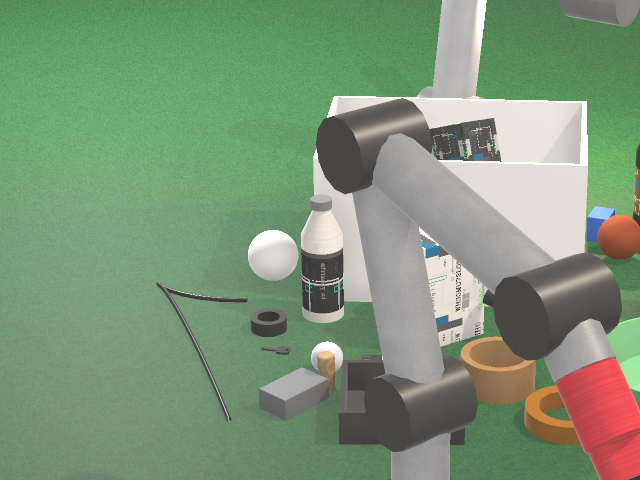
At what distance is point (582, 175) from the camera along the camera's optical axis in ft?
8.368

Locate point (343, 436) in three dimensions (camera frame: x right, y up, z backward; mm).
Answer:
(29, -243, -2297)

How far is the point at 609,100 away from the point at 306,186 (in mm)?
682

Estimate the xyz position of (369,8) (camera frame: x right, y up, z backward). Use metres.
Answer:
(0.106, 0.497, -3.986)

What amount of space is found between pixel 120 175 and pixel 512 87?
0.813 metres

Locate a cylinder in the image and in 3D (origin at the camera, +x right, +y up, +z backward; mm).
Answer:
[327, 368], at (10, -166, -2400)

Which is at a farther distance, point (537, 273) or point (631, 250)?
point (631, 250)

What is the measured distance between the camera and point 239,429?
2340 millimetres

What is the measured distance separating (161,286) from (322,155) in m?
0.747

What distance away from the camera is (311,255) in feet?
8.437

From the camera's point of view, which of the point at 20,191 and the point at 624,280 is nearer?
the point at 624,280

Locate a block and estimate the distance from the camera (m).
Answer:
(293, 393), 2.362 m

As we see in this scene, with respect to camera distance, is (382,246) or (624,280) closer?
(382,246)

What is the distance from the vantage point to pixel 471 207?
1901mm

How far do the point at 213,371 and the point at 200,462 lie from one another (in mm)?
236

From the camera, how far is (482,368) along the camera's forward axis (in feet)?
7.792

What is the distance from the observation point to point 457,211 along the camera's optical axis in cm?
190.1

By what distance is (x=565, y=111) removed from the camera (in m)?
2.783

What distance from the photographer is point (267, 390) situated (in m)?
2.371
